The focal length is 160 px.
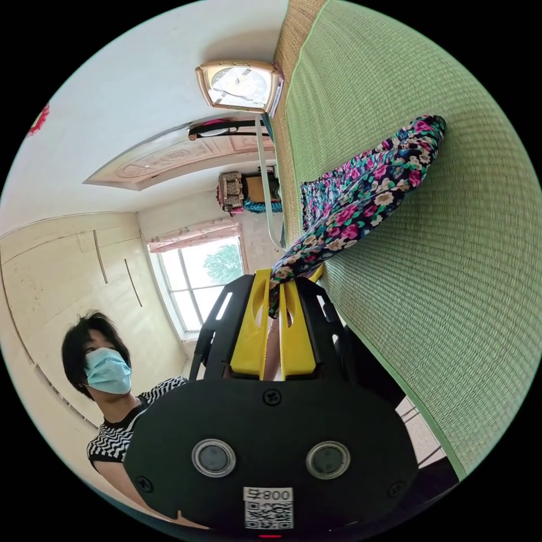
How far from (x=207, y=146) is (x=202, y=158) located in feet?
1.097

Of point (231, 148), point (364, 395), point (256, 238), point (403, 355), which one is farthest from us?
point (256, 238)

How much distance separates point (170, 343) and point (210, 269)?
7.260 ft

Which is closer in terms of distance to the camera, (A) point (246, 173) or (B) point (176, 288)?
(A) point (246, 173)

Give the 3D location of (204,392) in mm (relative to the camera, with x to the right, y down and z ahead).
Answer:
(-24, 40, 44)

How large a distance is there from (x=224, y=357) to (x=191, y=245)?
10.831 ft

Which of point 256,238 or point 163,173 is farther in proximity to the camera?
point 256,238

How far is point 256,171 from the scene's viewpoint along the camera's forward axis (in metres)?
2.077

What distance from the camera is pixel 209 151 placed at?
137.6 cm

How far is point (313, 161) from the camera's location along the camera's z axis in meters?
0.396

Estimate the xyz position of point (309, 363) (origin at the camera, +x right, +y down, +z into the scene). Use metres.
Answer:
(0.016, 0.038, 0.062)

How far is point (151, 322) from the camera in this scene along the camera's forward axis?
278.8 centimetres

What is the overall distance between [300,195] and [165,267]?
12.007ft

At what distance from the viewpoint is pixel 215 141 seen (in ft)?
3.949

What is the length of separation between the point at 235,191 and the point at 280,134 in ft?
5.328

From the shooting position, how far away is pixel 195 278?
11.143 feet

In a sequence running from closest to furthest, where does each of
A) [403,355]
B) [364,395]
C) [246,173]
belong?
[364,395] < [403,355] < [246,173]

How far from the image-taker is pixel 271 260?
3319 mm

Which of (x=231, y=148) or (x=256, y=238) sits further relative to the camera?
(x=256, y=238)

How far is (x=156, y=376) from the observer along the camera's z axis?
253.4cm

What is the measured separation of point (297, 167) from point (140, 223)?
3.556 m

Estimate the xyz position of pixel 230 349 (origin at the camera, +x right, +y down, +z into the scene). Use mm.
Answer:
(-19, 33, 66)

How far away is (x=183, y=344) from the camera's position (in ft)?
12.160
